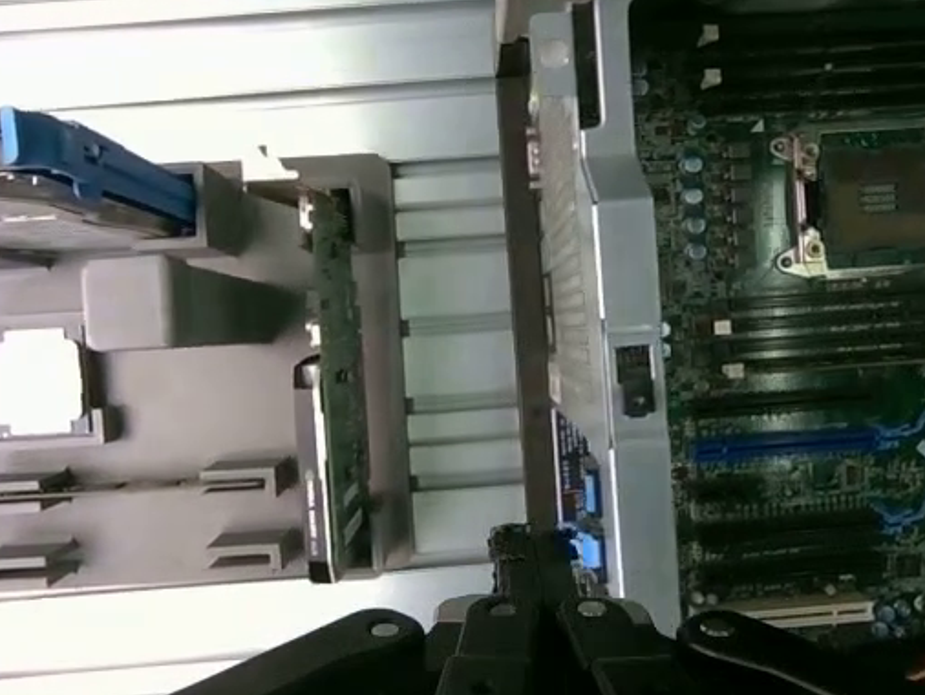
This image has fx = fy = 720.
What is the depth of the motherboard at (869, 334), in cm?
35.1
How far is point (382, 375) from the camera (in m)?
0.360
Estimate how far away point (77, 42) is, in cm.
35.7
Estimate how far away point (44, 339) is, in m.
0.343
